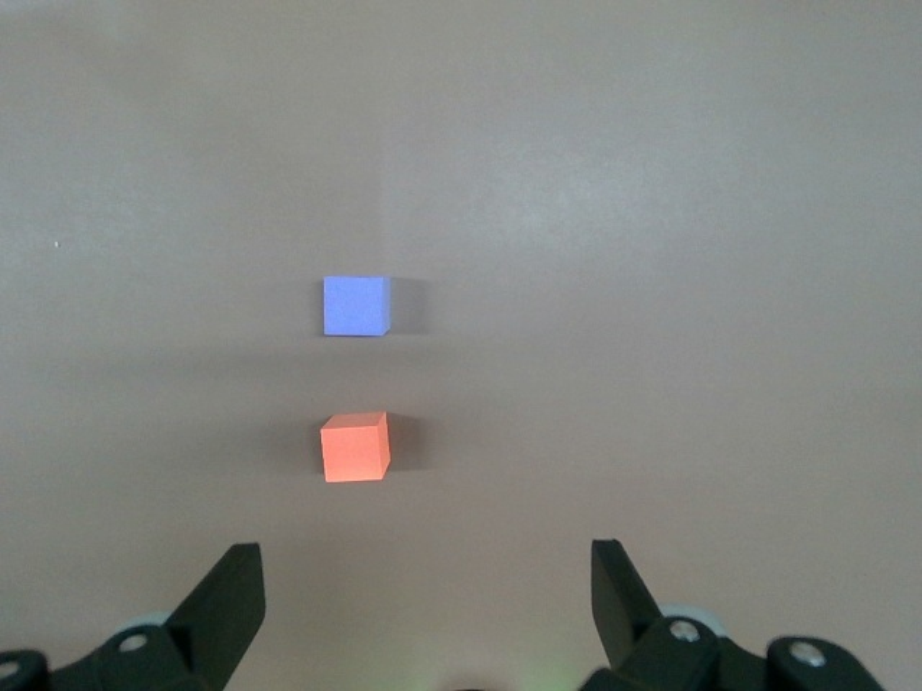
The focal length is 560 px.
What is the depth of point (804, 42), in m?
0.576
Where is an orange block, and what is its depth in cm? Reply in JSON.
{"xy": [353, 439], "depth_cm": 60.2}
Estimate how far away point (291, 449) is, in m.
0.662
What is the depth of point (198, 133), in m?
0.606
